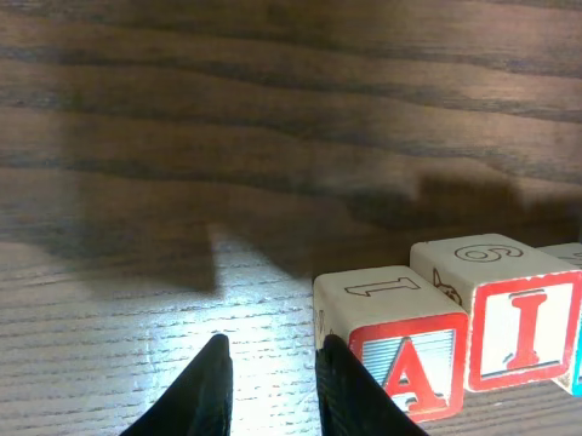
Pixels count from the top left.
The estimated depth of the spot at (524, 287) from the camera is 3.7 in.
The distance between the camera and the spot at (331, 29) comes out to 3.9 in.
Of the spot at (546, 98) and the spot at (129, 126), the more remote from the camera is the spot at (546, 98).
